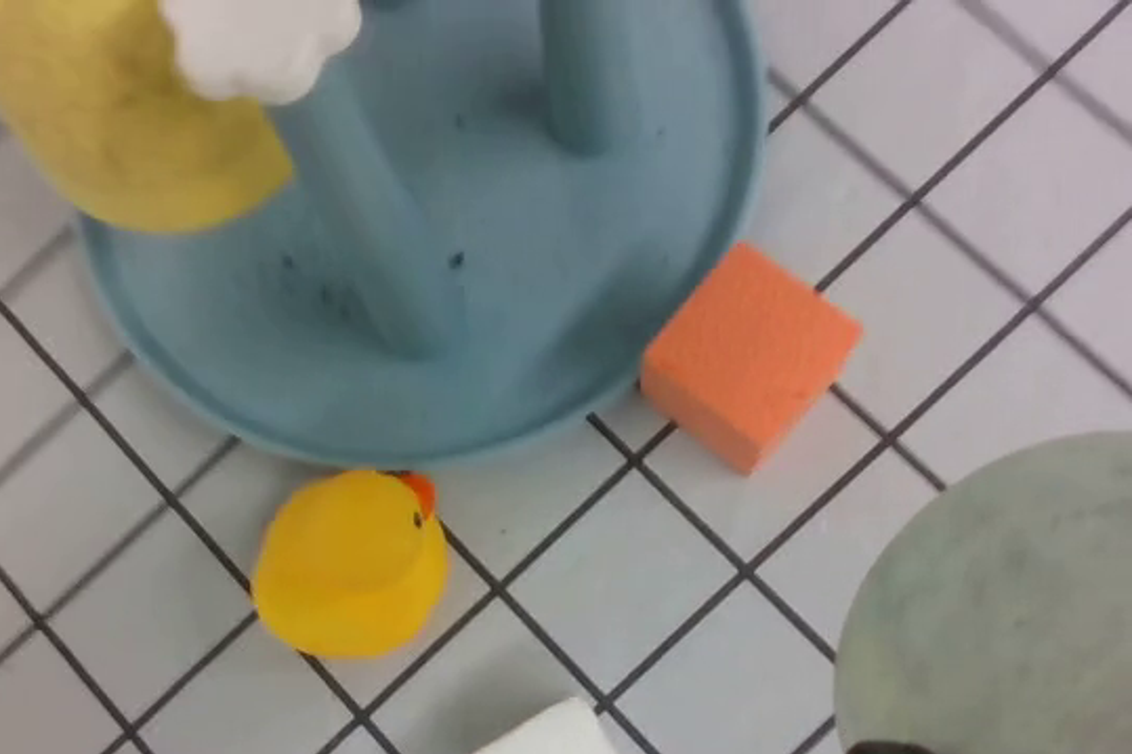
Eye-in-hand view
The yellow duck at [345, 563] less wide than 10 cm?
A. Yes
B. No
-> A. Yes
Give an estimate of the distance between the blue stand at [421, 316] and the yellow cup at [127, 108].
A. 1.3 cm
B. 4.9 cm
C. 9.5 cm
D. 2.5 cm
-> C. 9.5 cm
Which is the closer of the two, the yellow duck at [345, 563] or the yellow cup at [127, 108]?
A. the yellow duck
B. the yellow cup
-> B. the yellow cup
